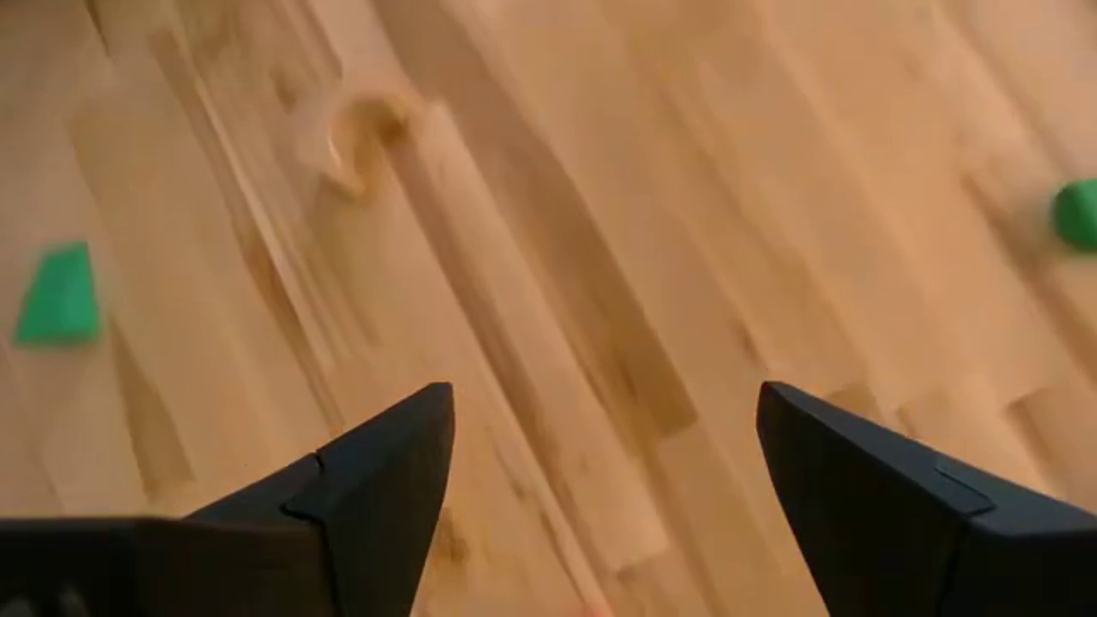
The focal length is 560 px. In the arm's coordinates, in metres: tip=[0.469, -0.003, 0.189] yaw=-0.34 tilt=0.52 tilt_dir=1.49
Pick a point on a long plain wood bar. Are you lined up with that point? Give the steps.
Long plain wood bar: pixel (513, 293)
Going straight down, the gripper lands at: (630, 394)
Error right in the image: about -0.063 m
Error up in the image: about 0.055 m
Image right, in the arm's axes = (cos(yaw), sin(yaw)) = (cos(-0.34), sin(-0.34)) = (0.943, -0.333)
Image up, in the arm's axes = (-sin(yaw), cos(yaw)) = (0.333, 0.943)
Move = error right * image right + error up * image up = -0.063 * (0.943, -0.333) + 0.055 * (0.333, 0.943) = (-0.041, 0.073) m
Target = tip + move = (0.469, -0.003) + (-0.041, 0.073) = (0.428, 0.070) m
Distance to move = sqrt((-0.041)^2 + 0.073^2) = 0.084 m
Lined up (within 0.02 m)? 0.084 >= 0.02, so no
